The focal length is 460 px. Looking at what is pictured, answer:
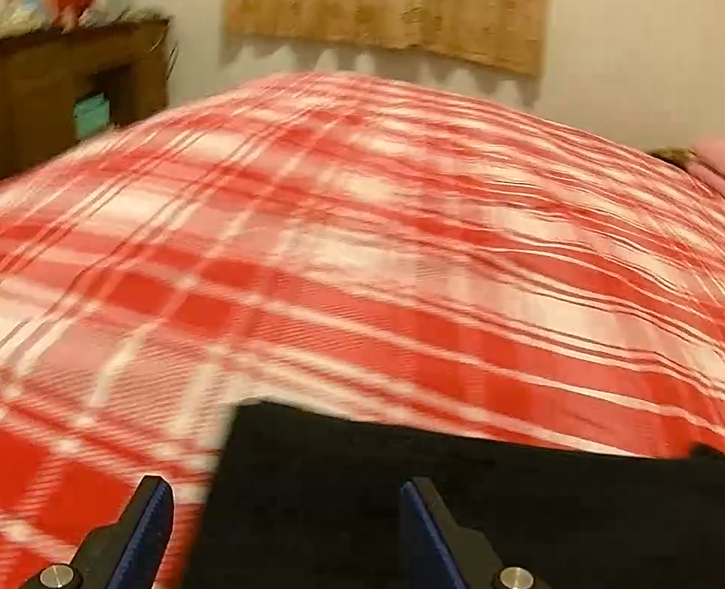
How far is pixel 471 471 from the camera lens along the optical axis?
163mm

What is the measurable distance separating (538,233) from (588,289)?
90 millimetres

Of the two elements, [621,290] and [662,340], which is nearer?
[662,340]

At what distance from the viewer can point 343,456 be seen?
0.16 metres

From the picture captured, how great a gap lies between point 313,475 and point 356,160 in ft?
1.25

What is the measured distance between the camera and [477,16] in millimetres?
1721

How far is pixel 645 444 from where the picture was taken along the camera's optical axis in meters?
0.21

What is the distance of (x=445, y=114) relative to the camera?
85.2 cm

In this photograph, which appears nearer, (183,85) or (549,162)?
(549,162)

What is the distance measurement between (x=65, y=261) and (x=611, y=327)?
0.35 meters

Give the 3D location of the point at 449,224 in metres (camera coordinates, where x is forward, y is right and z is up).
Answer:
(0.377, 0.073, 0.058)

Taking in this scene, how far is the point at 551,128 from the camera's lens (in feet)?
3.54

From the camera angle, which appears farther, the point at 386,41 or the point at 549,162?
the point at 386,41

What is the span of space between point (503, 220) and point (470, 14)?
5.861ft

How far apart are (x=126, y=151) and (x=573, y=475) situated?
0.43 metres

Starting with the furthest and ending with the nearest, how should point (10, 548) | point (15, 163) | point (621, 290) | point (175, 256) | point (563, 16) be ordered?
1. point (563, 16)
2. point (15, 163)
3. point (621, 290)
4. point (175, 256)
5. point (10, 548)

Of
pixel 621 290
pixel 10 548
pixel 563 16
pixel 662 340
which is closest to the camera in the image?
pixel 10 548

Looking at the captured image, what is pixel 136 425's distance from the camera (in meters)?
0.15

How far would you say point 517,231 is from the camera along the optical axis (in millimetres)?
395

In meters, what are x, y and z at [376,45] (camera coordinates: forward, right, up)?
(1.837, 0.103, 1.100)

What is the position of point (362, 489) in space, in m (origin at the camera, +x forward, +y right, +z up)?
(0.149, 0.002, -0.067)

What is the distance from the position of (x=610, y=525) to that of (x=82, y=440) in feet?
0.68

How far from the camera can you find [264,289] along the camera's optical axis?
240mm
